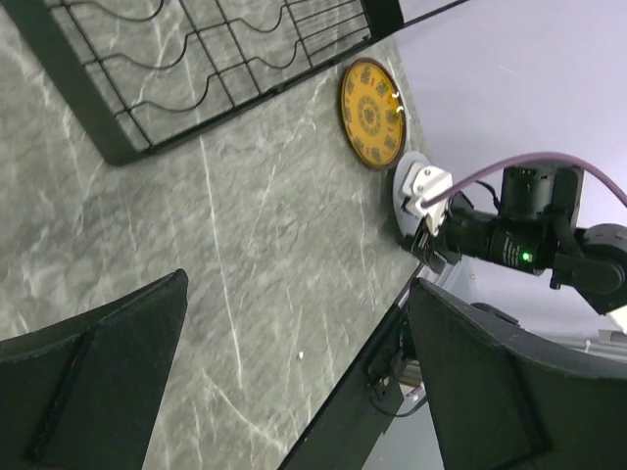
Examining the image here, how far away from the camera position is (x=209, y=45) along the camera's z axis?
34.2cm

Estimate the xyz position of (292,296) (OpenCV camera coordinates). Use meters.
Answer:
(-0.021, 0.064, 0.418)

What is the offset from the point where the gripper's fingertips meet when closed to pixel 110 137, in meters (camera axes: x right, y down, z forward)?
(-0.124, -0.082, 0.096)

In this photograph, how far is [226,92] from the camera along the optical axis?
34.1cm

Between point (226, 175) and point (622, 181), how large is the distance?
577 millimetres

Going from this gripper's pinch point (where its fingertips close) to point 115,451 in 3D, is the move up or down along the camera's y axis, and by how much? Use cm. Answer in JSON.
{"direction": "down", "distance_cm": 3.7}

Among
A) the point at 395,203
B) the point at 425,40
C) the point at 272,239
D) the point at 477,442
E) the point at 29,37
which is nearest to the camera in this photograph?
the point at 477,442

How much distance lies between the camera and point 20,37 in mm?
248

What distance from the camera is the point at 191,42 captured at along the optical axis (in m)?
0.330

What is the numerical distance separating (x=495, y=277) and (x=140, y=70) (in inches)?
28.57

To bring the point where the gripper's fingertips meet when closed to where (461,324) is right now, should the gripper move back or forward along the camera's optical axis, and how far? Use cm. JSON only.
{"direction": "back", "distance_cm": 5.3}

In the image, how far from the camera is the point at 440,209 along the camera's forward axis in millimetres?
441

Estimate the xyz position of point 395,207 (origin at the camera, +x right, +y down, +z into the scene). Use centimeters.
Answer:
(12.0, -4.4, 55.5)

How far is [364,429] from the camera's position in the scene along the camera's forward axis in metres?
0.500

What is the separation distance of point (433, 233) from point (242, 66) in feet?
0.906

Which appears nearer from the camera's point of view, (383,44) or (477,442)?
(477,442)

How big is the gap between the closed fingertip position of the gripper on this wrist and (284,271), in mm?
263

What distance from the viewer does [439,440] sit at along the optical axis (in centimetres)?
11.3

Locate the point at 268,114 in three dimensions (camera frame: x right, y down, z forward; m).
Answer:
(-0.045, -0.129, 0.401)

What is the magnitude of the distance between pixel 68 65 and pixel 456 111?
1.867 ft

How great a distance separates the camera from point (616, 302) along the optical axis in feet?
1.155

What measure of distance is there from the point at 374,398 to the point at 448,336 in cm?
45.2

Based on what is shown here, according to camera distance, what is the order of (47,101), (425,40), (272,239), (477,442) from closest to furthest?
(477,442) < (47,101) < (272,239) < (425,40)

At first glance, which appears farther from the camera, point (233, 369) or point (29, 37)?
point (233, 369)

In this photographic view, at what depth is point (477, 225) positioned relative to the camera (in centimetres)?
43.5

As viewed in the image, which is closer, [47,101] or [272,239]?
[47,101]

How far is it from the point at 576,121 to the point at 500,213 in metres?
0.264
